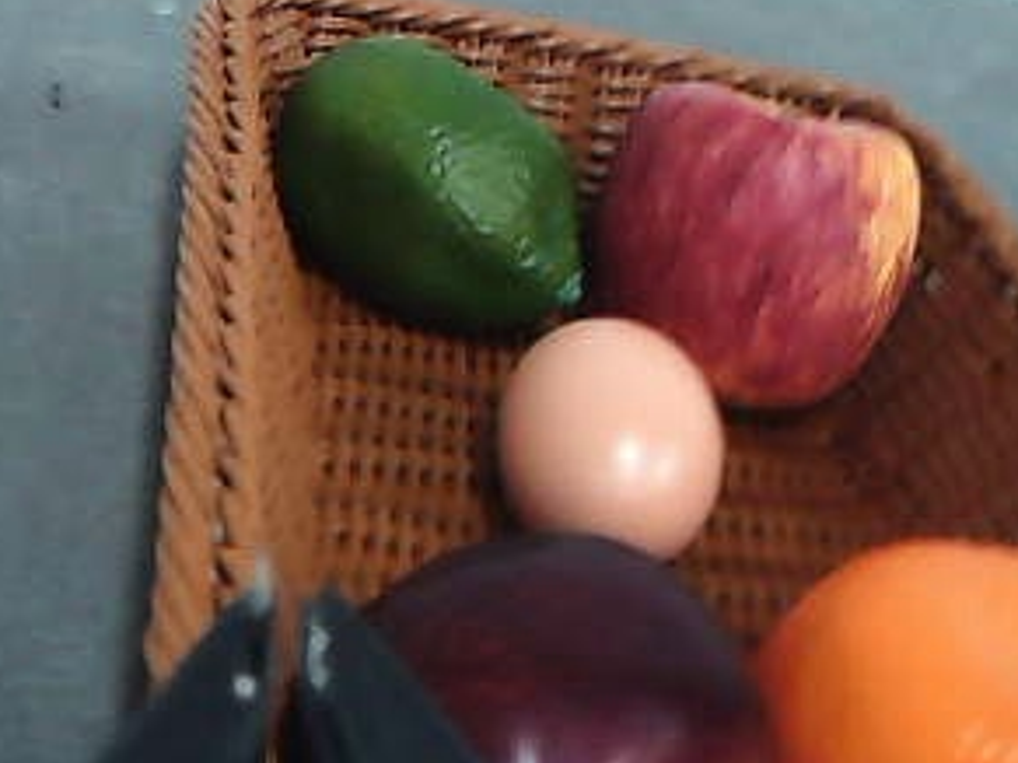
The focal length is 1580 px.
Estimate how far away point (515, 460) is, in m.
0.30
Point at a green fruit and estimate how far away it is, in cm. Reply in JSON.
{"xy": [428, 187], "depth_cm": 35.4}
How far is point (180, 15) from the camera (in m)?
0.54
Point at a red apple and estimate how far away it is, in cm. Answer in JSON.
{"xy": [753, 236], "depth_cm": 34.1}
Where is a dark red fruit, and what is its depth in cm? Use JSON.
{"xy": [589, 715], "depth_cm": 20.4}
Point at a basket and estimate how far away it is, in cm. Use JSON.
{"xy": [225, 439], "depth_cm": 24.0}
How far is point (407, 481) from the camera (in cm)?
33.0
